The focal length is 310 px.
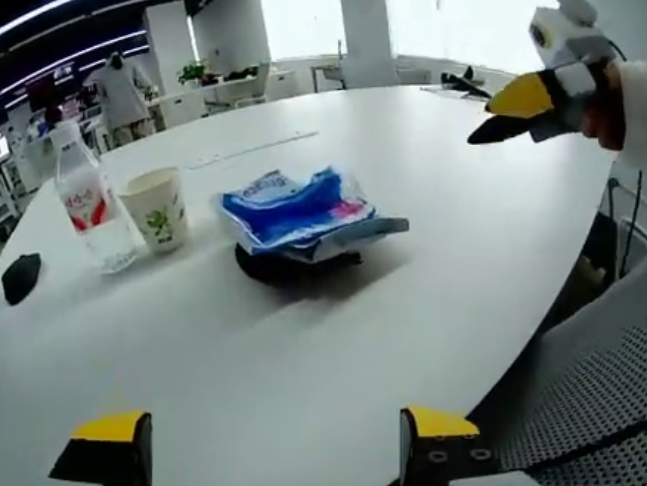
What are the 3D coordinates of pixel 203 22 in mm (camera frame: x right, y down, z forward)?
(-2297, -4825, 5090)

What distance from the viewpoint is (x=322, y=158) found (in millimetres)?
527

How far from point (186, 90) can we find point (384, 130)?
10.275 feet

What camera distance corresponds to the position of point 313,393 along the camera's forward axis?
18.1cm

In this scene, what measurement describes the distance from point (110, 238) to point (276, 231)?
18.4 cm

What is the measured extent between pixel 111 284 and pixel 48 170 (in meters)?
2.51

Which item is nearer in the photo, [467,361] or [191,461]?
[191,461]

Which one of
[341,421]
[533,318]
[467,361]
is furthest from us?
[533,318]

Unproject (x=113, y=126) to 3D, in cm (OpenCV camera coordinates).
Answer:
(-185.7, -114.3, 223.8)

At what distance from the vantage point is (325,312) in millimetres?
239

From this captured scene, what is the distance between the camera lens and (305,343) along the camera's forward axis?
214 mm

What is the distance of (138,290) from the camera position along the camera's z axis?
26.7cm

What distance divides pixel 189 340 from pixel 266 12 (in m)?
5.11

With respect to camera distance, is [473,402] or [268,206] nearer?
[473,402]

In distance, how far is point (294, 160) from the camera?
1.739ft

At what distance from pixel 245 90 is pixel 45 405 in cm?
366.5

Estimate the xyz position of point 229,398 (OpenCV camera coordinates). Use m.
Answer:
(-0.059, 0.100, 0.177)

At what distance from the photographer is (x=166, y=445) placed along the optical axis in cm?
14.4

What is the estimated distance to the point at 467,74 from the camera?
4.695 ft

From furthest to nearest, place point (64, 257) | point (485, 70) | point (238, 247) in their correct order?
point (485, 70) → point (64, 257) → point (238, 247)

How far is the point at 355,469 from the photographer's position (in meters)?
0.14

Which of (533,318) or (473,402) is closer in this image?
(473,402)

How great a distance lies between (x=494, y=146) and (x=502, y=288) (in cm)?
48.5
